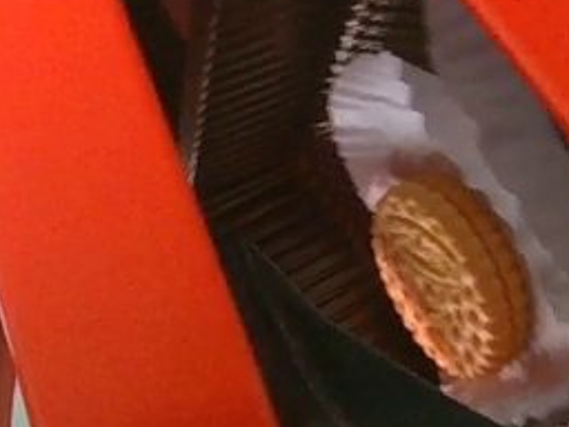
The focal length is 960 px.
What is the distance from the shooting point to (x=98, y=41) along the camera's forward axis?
0.092 metres

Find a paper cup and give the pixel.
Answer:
(423, 136)

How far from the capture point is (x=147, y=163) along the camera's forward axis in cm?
9.0

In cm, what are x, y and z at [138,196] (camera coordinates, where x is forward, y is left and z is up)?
(8.9, 1.4, 0.2)

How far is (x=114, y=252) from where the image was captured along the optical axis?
3.45 inches

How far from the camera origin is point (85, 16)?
9.3 centimetres

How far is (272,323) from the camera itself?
10.9 cm

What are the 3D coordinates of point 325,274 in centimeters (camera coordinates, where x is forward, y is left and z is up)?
(31.9, -1.2, -1.9)

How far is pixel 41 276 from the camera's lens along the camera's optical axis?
0.087 metres

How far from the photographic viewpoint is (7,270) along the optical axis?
86mm

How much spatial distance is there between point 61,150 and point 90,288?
0.045 feet

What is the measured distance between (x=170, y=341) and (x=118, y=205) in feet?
0.044

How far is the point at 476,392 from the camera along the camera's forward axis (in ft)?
0.844
